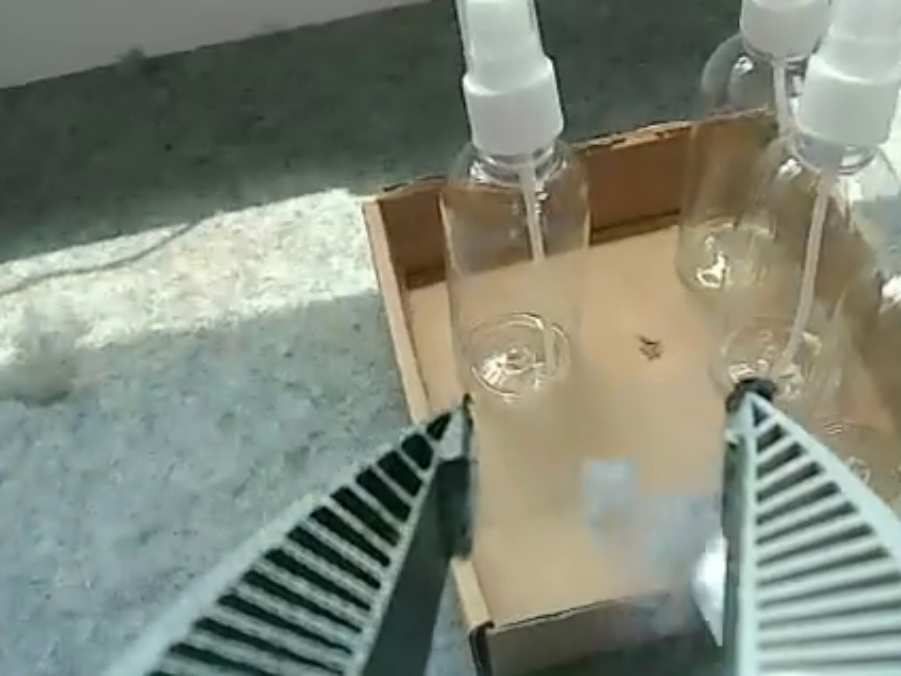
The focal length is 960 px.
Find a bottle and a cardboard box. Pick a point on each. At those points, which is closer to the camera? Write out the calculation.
Bottle: at (513, 198), depth: about 24.8 cm
Cardboard box: at (664, 421), depth: about 30.5 cm
Depths: 24.8 < 30.5
Closer to the camera: bottle
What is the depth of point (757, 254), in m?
0.280
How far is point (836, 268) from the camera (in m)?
0.251
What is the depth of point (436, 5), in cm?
45.5
